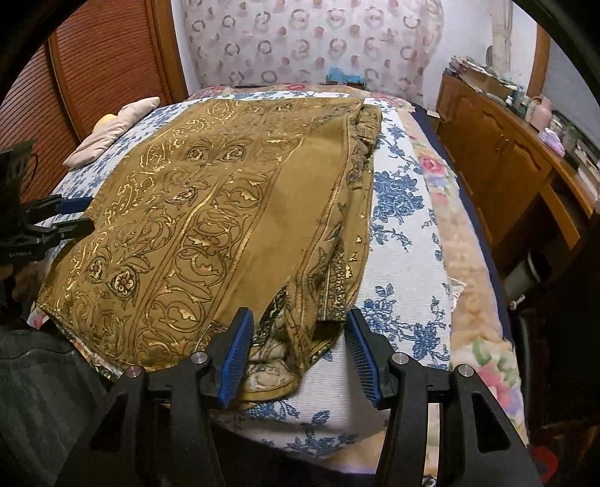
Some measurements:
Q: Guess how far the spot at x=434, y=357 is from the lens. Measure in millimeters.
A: around 102 millimeters
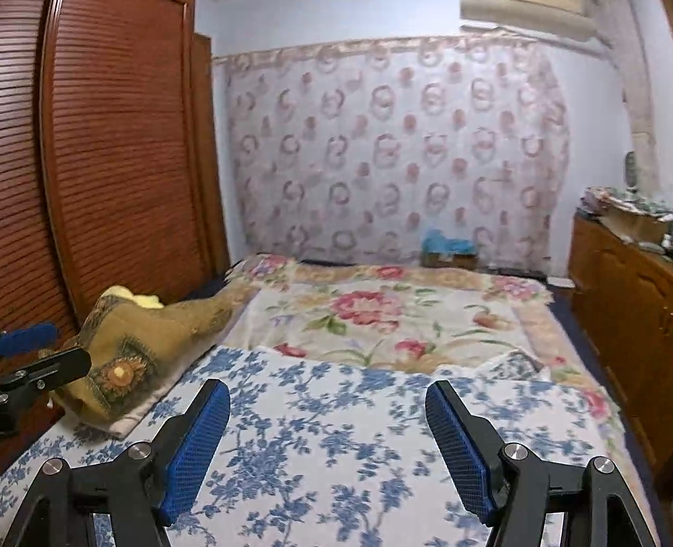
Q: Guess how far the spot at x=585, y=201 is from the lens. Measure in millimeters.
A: around 1577 millimeters
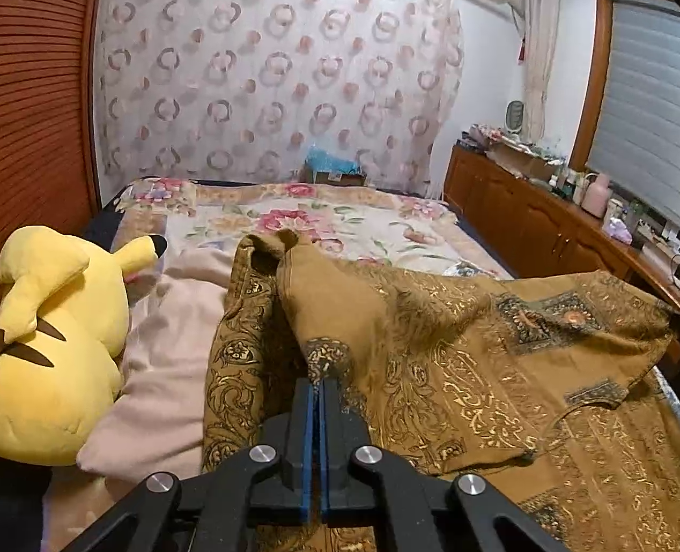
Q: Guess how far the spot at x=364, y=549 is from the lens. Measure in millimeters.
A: around 131 millimeters
